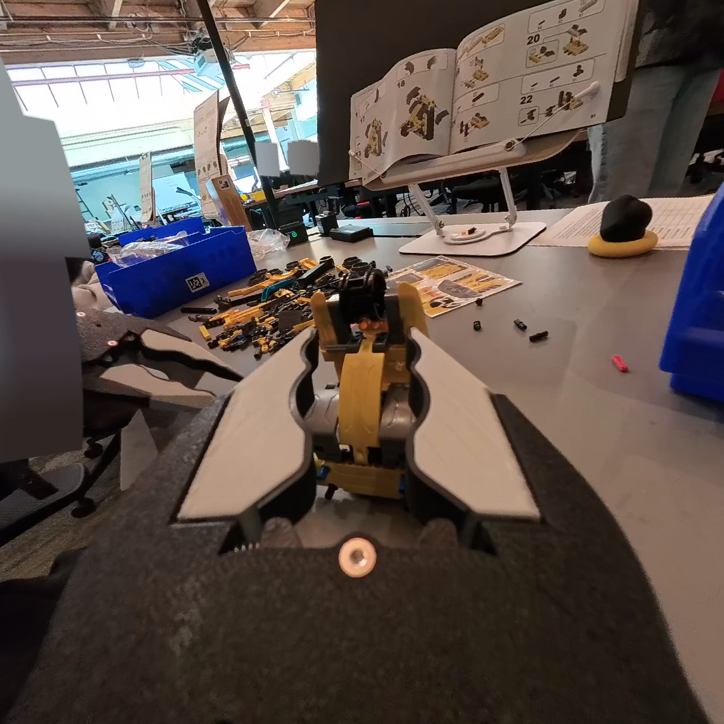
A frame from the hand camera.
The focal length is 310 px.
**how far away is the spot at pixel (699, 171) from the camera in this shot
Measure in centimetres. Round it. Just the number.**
261

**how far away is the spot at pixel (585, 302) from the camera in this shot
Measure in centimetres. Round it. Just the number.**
32

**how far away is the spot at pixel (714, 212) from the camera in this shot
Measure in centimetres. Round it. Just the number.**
18

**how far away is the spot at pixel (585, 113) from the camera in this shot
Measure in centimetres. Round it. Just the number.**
35

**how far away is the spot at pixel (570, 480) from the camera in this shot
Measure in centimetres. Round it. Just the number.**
7

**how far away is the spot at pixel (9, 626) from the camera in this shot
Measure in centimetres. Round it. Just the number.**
21

